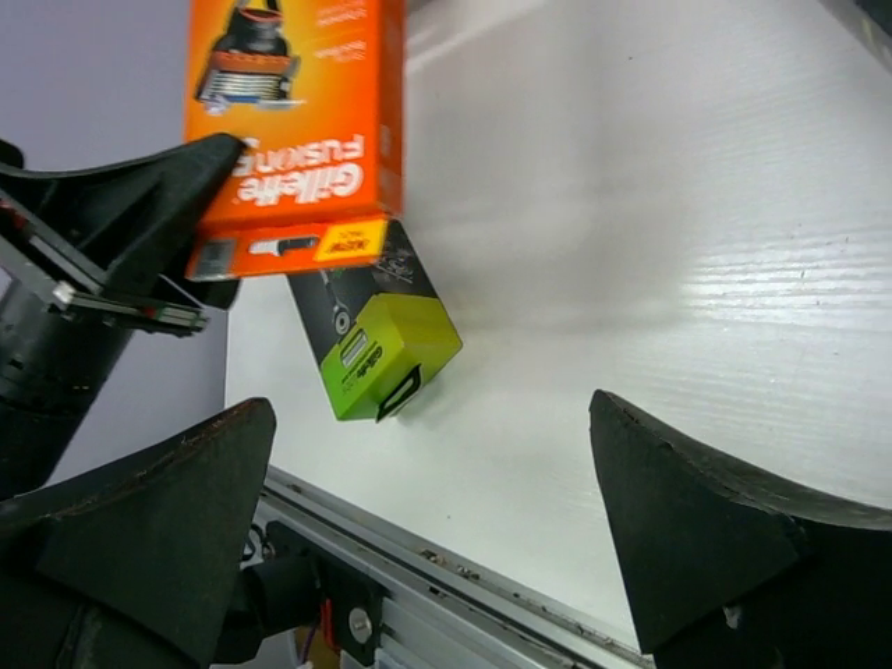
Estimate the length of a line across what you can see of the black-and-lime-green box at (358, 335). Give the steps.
Real size: about 10.8 cm
Edges: (315, 358), (437, 294)
Size in pixels = sqrt((437 - 315)^2 + (358 - 294)^2) = 138 px
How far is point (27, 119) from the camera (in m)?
0.58
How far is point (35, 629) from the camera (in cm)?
6.5
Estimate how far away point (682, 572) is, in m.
0.09
